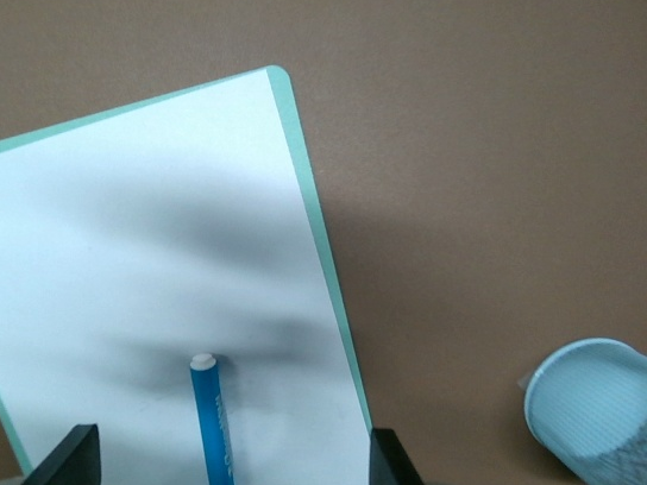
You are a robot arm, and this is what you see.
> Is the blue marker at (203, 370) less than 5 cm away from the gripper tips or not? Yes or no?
no
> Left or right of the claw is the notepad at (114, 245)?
left
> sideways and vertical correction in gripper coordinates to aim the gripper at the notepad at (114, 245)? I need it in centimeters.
left by 7.7 cm / up by 6.3 cm
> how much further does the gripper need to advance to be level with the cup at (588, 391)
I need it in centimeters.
8.2 cm
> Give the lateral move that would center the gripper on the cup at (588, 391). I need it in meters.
right by 0.185 m
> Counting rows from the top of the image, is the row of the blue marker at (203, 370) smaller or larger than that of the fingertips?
smaller
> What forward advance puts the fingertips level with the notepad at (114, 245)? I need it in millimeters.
108 mm
